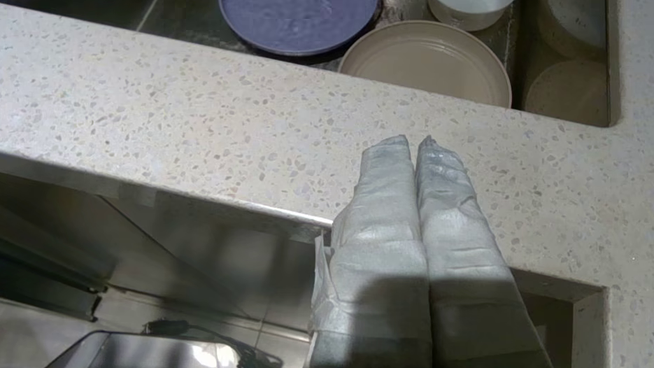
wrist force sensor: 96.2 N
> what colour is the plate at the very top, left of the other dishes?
purple-blue
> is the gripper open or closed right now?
closed, or very nearly
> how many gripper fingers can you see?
There are two gripper fingers in view.
> Which of the surface at (207, 57) or the cream plate at pixel (425, 62) is the shorter distance from the camera?
The surface at (207, 57)
> Report the depth value at the surface at (425, 71). Round it. Write numbers in words.
Fifty-three centimetres
> Estimate the distance between the camera and the surface at (101, 122). Round it. Write numbers in words.
Twenty-seven centimetres
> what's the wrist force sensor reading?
The wrist force sensor reads 96.2 N.
